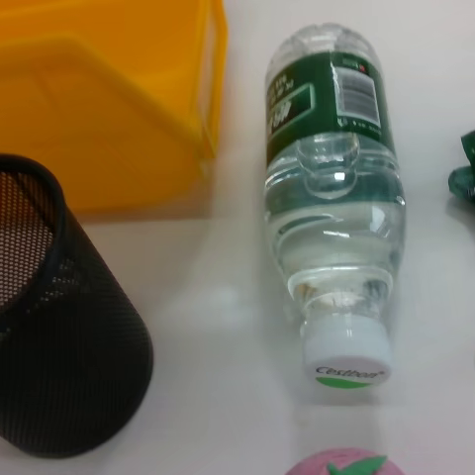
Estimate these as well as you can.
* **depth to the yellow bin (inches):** 10
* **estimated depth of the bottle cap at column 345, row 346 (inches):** 8
